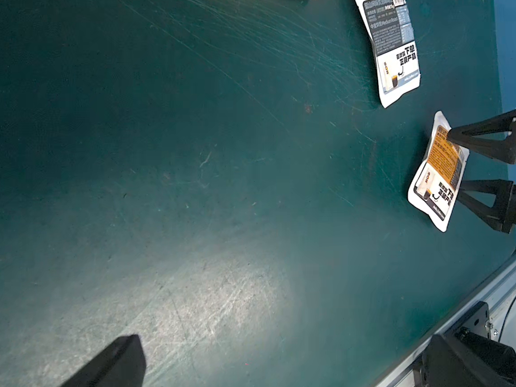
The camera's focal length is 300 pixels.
**From the fingertips, how far forward (along the gripper axis) is the grey-blue bag at x=388, y=39?**
28.9 cm

**Left of the end effector or right of it, where's the grey-blue bag at x=388, y=39?**
right

**To aim at the grey-blue bag at x=388, y=39, must I shift up or down in what my camera sees?**
up

